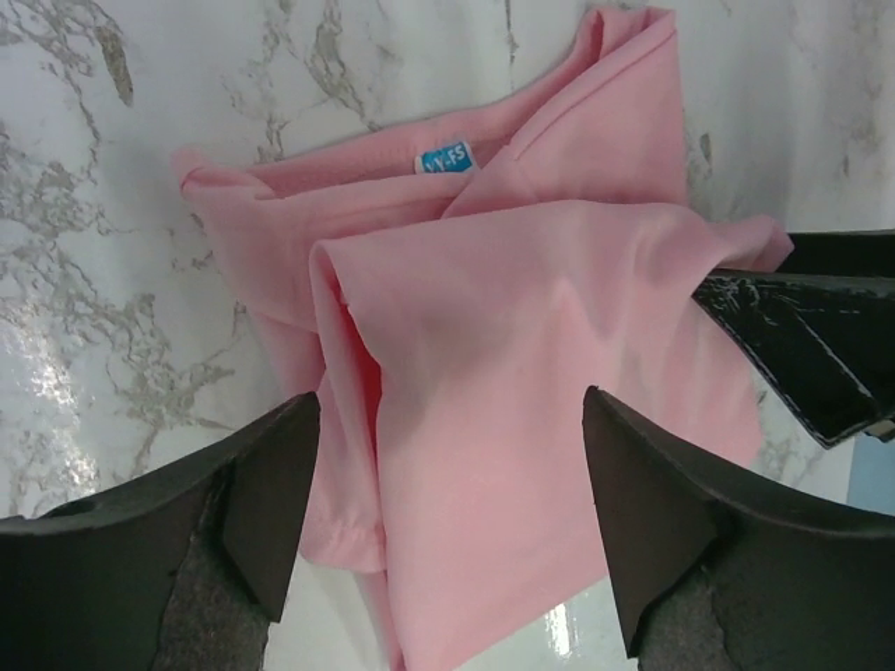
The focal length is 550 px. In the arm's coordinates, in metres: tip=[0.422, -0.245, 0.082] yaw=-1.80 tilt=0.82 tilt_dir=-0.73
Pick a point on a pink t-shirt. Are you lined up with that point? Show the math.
Pink t-shirt: pixel (532, 420)
Where the gripper would land if lowered straight down: (419, 388)
Gap right in the picture ≈ 0.045 m
Gap up in the picture ≈ -0.018 m
Picture right, in the arm's axes = (cos(yaw), sin(yaw)) = (cos(-1.80), sin(-1.80)) = (-0.227, -0.974)
Picture up, in the arm's axes = (-sin(yaw), cos(yaw)) = (0.974, -0.227)
Move = gap right · picture right + gap up · picture up = 0.045 · (-0.227, -0.974) + (-0.018) · (0.974, -0.227) = (-0.028, -0.040) m
Goal = tip + move = (0.422, -0.245) + (-0.028, -0.040) = (0.394, -0.285) m
Length of the move = √((-0.028)² + (-0.040)²) = 0.049 m
Lined up (within 0.02 m)? 0.049 ≥ 0.02, so no
